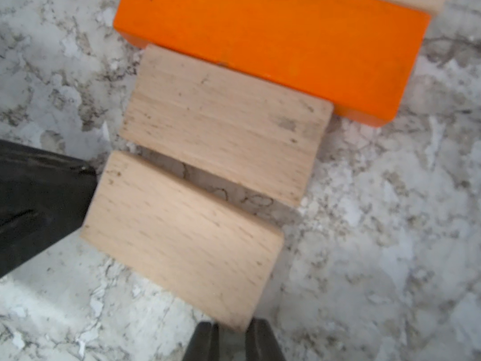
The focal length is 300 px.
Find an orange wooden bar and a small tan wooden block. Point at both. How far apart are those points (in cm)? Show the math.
Orange wooden bar: pixel (306, 35), depth ≈ 8.3 cm
Small tan wooden block: pixel (204, 248), depth ≈ 8.8 cm
Difference in the image plane ≈ 6.3 cm
Depth difference = 8.8 − 8.3 = 0.5 cm
Straight-line distance = √(difference in the image plane² + depth difference²) = √(6.3² + 0.5²) = 6.3 cm
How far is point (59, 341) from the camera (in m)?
0.109
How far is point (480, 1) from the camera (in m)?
0.088
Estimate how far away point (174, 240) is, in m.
0.089
